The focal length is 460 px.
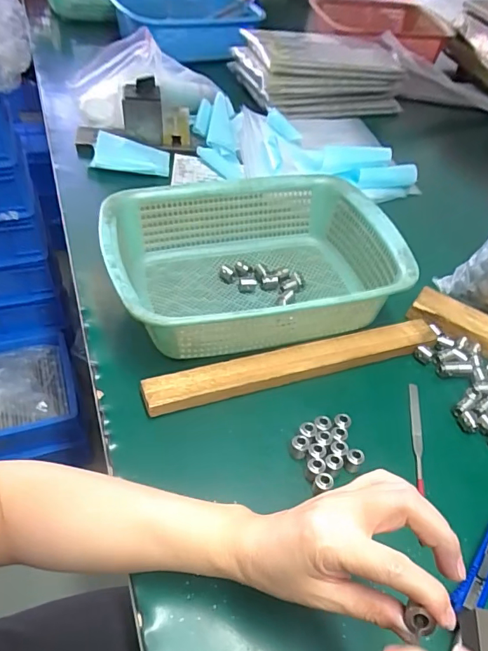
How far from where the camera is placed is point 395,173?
2.518 ft

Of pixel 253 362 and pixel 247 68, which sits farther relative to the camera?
pixel 247 68

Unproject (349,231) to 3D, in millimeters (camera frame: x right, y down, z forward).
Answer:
(125, -92, 573)

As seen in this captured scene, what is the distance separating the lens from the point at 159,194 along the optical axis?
54.6 cm

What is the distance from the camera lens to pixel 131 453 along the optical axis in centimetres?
38.4

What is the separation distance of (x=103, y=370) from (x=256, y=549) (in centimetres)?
26.2

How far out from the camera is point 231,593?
11.59 inches

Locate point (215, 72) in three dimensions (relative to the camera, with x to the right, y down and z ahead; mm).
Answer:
(-50, -445, 1038)

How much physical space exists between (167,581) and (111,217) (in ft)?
1.16

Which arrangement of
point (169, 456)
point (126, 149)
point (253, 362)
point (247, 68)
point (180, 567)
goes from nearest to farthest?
point (180, 567) < point (169, 456) < point (253, 362) < point (126, 149) < point (247, 68)

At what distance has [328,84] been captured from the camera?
93.4cm

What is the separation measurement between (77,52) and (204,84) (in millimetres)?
383

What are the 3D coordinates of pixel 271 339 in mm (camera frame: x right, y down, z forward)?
(29, 24, 465)

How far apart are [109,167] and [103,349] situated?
0.33 m

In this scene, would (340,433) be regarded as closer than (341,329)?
Yes

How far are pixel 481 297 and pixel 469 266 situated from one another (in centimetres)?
4.1

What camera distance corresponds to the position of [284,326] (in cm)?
45.8

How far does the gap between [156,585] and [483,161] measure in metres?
1.00

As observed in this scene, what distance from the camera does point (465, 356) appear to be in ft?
1.59

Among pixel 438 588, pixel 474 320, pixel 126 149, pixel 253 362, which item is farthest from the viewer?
pixel 126 149

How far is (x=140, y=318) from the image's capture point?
1.311 feet

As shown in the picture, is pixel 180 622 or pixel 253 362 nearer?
pixel 180 622

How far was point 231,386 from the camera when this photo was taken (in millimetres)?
428
